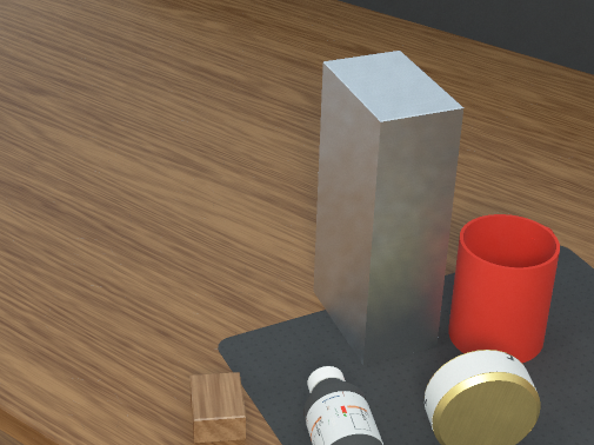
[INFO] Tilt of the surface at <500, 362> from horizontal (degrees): 14 degrees
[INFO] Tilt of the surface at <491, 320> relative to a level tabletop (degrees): 90 degrees
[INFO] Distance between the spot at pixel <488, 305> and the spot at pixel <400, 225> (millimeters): 112 mm
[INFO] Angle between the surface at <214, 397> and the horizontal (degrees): 0 degrees
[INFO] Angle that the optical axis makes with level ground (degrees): 33 degrees
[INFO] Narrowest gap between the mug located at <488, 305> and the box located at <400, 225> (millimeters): 17 mm
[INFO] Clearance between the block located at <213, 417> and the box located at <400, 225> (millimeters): 113 mm
